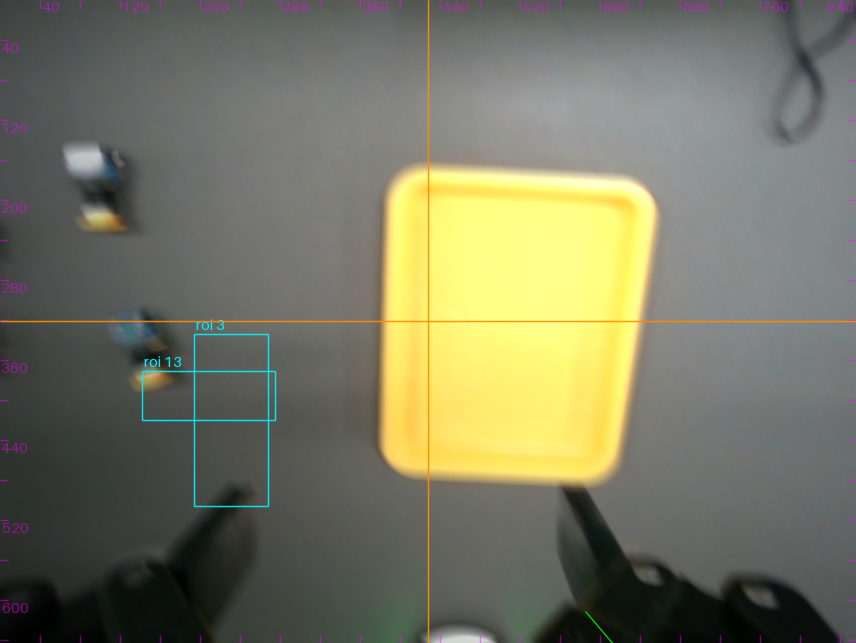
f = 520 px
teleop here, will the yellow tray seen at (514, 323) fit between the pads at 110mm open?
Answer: nope
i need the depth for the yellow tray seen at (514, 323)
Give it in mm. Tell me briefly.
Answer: I'd say 569mm.
